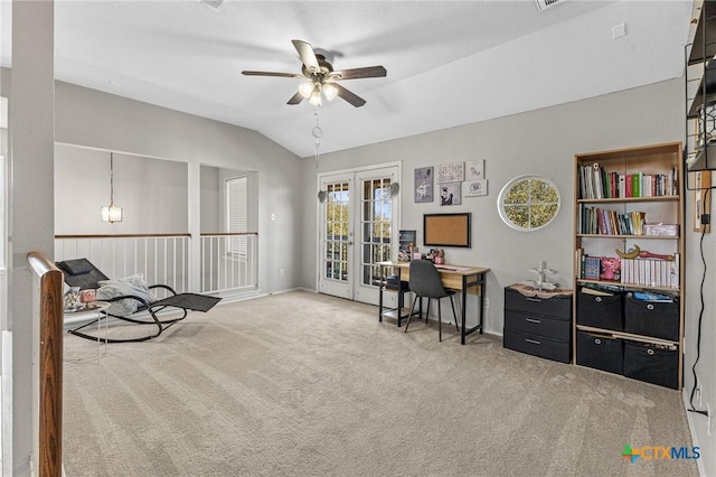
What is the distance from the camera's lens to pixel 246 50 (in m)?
3.24

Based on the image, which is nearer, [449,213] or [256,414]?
[256,414]

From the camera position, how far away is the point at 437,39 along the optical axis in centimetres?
303

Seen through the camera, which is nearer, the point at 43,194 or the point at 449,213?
the point at 43,194

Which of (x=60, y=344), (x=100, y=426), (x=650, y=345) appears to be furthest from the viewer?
(x=650, y=345)

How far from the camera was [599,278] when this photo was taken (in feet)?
10.4

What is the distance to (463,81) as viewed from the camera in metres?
3.65

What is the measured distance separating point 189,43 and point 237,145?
2.57 m

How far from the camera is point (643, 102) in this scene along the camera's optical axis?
310 cm

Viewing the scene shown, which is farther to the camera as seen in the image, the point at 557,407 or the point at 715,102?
the point at 557,407

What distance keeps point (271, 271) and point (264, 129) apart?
2.41 meters

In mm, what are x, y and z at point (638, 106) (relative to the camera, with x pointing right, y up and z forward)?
(2492, 1169, 3129)

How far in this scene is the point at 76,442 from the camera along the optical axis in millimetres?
1993

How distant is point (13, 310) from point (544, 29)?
3.80 meters

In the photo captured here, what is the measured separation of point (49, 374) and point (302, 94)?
272cm

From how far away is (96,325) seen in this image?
426 centimetres

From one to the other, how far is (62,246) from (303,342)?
4.04 metres

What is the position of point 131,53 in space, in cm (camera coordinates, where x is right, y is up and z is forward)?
(-213, 174, 330)

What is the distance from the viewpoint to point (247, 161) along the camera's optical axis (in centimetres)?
578

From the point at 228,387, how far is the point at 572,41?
3885mm

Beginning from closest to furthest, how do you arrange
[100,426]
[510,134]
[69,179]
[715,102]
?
[715,102] → [100,426] → [510,134] → [69,179]

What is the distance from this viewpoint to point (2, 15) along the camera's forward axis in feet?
8.43

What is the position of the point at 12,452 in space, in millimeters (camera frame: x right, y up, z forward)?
(-1368, -849, 1395)
